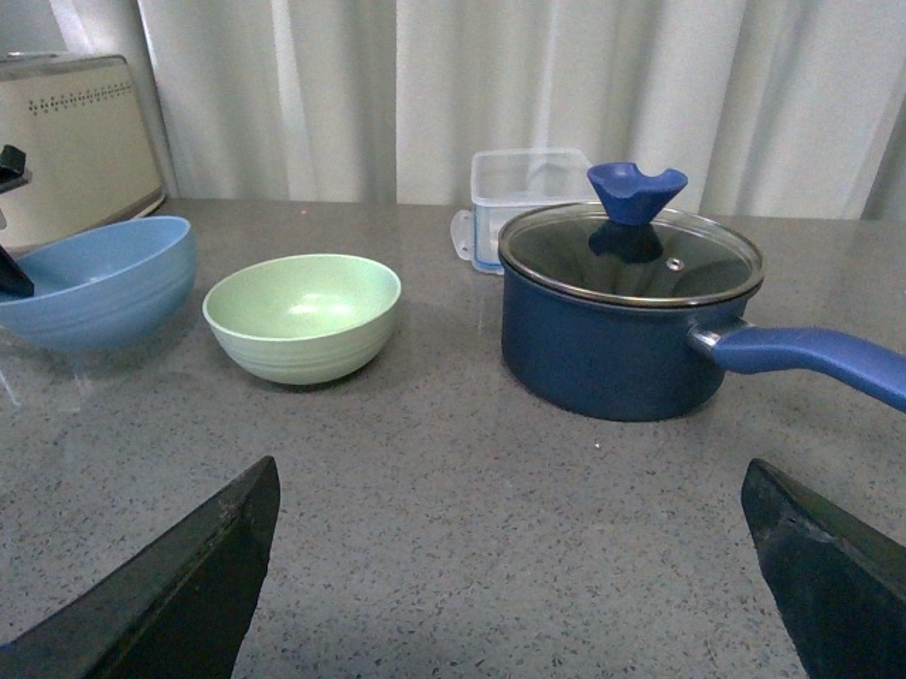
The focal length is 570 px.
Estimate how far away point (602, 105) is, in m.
0.67
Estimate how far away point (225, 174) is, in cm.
76.4
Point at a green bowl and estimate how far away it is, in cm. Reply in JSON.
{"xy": [303, 318], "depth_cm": 44.8}
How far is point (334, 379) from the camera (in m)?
0.40
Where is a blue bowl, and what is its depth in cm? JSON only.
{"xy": [111, 282], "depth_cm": 34.6}
